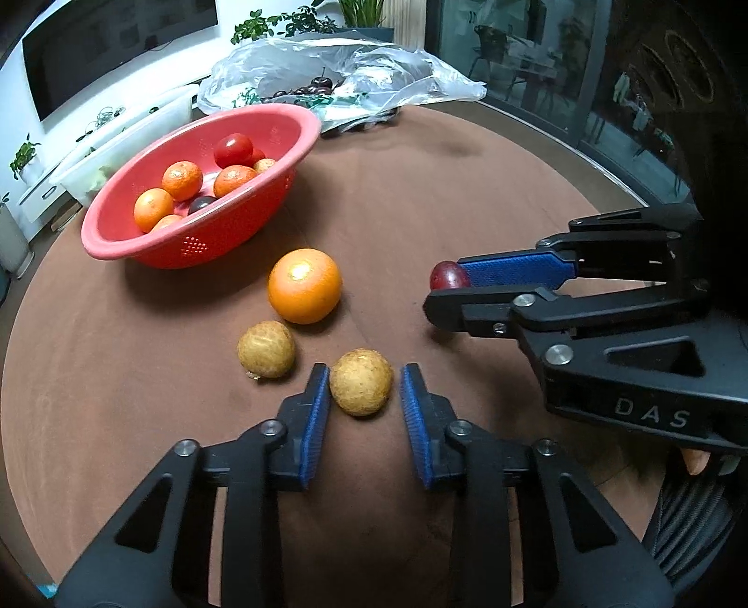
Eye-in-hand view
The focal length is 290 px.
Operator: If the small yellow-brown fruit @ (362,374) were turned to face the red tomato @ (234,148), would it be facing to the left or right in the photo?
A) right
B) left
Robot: B
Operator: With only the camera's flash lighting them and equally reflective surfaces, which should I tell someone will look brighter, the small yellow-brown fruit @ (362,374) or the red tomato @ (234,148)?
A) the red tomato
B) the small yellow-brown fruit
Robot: B
